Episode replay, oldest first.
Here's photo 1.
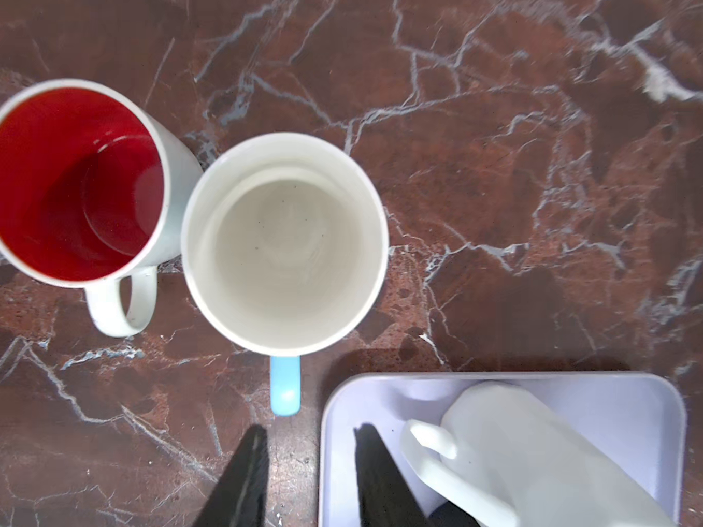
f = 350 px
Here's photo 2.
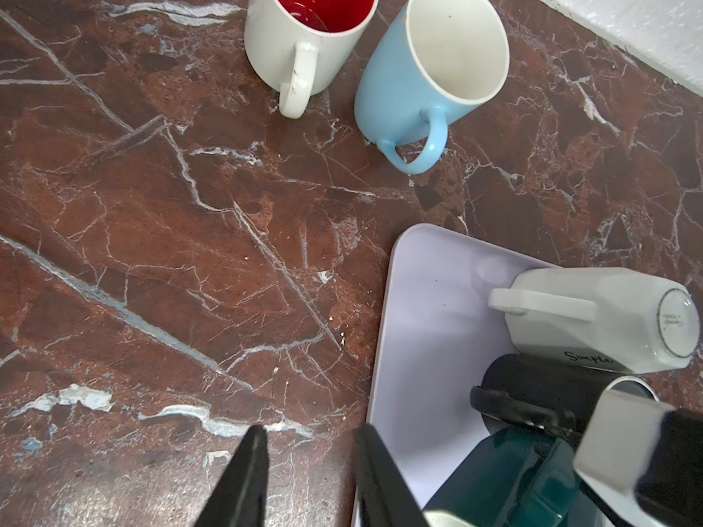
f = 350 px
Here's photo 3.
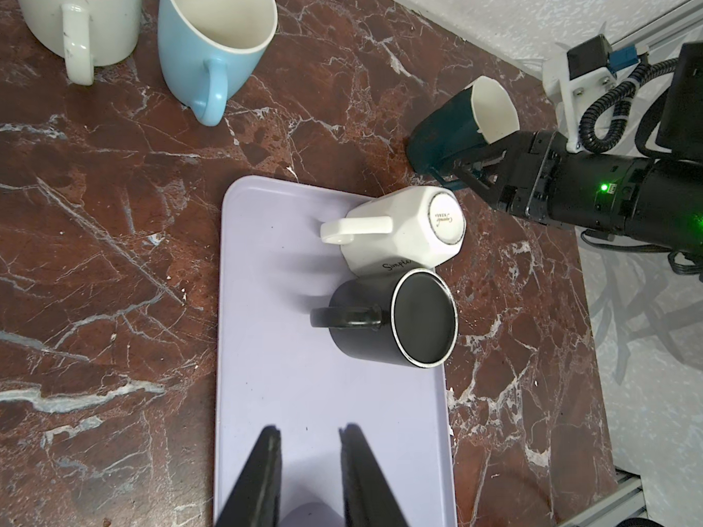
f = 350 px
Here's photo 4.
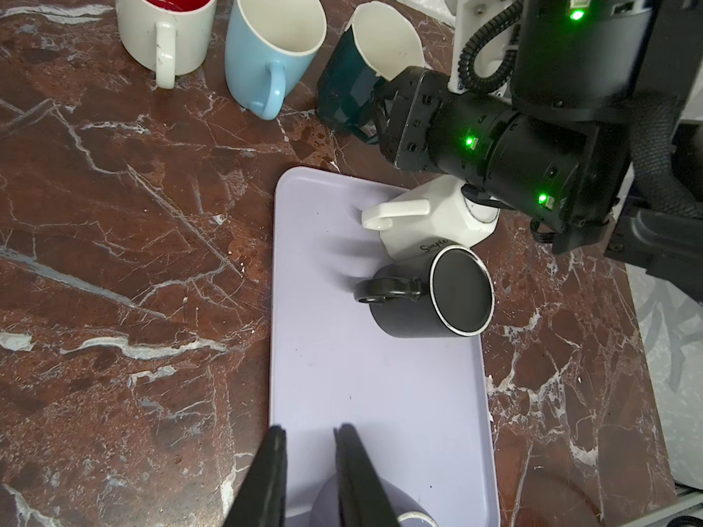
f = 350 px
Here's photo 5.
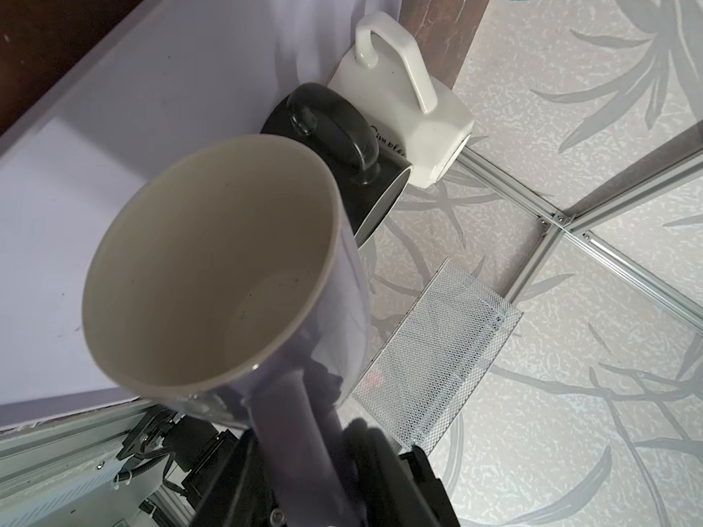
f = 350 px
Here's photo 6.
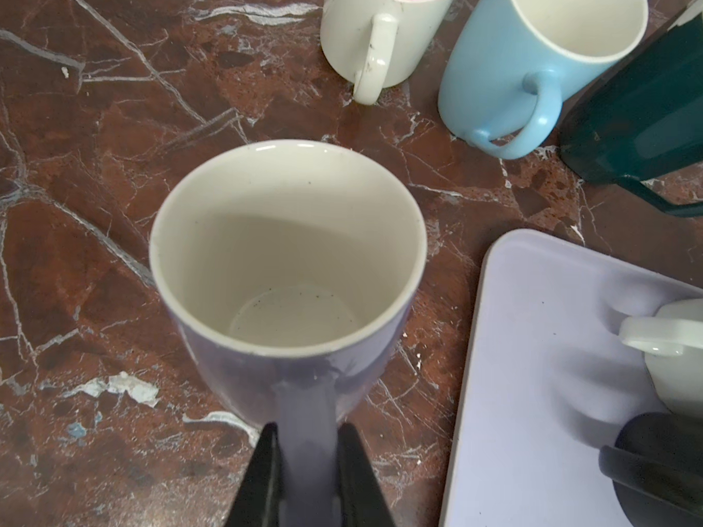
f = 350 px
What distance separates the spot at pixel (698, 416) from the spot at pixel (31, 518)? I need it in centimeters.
41.5
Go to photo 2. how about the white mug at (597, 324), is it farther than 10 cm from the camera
yes
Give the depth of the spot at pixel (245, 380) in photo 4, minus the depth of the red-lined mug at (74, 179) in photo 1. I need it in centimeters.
13.0
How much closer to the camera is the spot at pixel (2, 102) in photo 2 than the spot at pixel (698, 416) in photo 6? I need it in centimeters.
5.9
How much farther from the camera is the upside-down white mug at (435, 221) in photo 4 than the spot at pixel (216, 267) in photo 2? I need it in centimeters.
10.0
